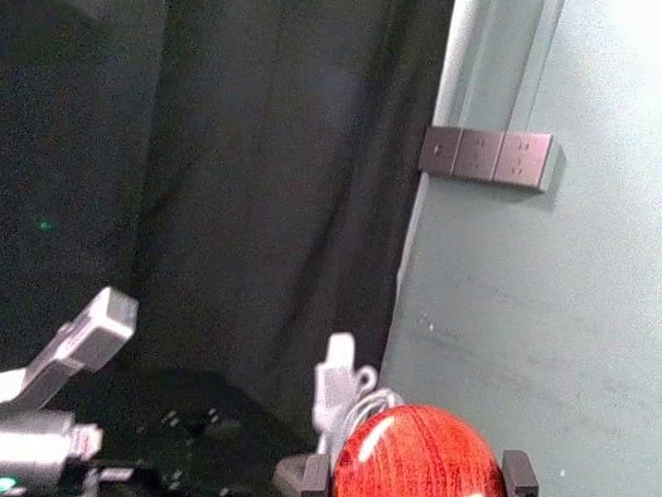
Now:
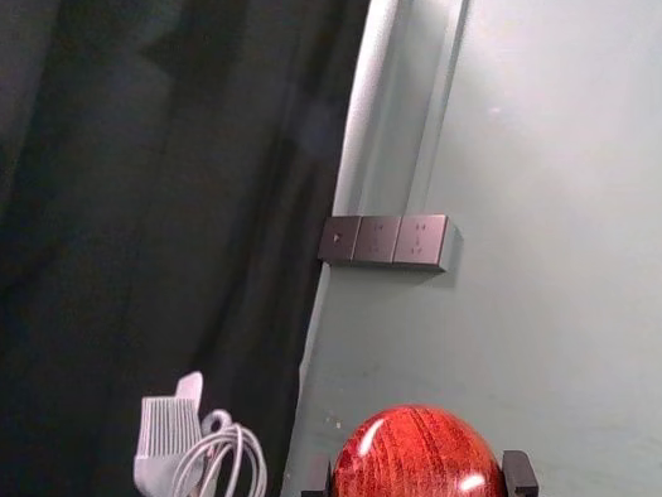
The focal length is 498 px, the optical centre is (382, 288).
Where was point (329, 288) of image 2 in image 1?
[428, 197]
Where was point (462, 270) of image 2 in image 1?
[561, 192]
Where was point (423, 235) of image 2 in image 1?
[525, 155]
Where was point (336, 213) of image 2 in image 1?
[436, 123]
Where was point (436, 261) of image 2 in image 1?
[537, 183]
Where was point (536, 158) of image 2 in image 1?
[659, 76]
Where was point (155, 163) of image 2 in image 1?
[269, 80]
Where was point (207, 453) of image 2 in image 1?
[365, 406]
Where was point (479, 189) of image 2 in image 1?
[590, 108]
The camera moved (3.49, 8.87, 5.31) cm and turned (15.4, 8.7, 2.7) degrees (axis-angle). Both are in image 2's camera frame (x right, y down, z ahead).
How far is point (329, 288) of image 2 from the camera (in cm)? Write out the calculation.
Match in image 1: (428, 197)
Lens distortion: small
Without the rotation = (428, 197) rotated by (-15.4, -8.7, -2.7) degrees = (351, 332)
Shift in y = 332 − 288 = 44 px
Pixels from centre = 332 − 288 = 44 px
Depth = (focal length × move down − pixels from centre × move ahead) / shift = (498 × 8.87 − 44 × 5.31) / 44 = (4417.26 − 233.64) / 44 = 4183.62 / 44 = 95.1 cm
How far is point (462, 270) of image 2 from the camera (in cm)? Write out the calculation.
Match in image 1: (561, 192)
Lens distortion: small
Without the rotation = (561, 192) rotated by (-15.4, -8.7, -2.7) degrees = (476, 322)
Shift in y = 322 − 270 = 52 px
Pixels from centre = 322 − 288 = 34 px
Depth = (focal length × move down − pixels from centre × move ahead) / shift = (498 × 8.87 − 34 × 5.31) / 52 = (4417.26 − 180.54) / 52 = 4236.72 / 52 = 81.5 cm
